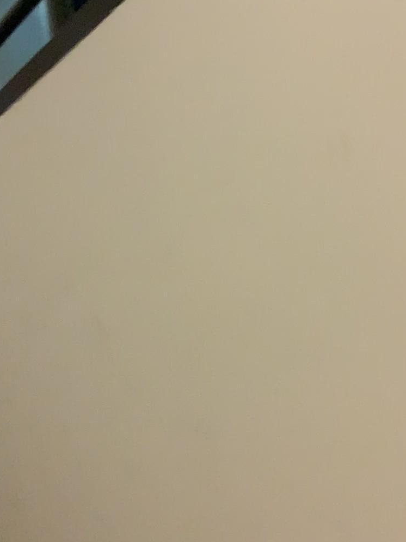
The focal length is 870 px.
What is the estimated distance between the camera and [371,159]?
84 centimetres

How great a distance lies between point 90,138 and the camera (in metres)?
1.36

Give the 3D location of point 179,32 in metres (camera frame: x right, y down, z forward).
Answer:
(-0.03, -0.31, 1.12)

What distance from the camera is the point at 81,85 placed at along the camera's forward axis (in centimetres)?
139

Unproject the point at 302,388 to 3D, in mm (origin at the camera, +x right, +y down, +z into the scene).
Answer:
(107, 126, 939)

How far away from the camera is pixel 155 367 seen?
3.95ft

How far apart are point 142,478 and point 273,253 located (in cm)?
44

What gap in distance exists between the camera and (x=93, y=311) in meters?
1.36

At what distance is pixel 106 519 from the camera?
1339mm

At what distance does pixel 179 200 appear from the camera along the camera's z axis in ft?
3.71

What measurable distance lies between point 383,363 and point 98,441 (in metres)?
0.64

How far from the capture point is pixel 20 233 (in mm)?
1598

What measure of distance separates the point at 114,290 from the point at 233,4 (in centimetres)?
47

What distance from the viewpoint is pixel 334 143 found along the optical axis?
88cm

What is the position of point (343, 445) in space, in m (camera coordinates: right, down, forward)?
(0.14, 0.18, 0.89)
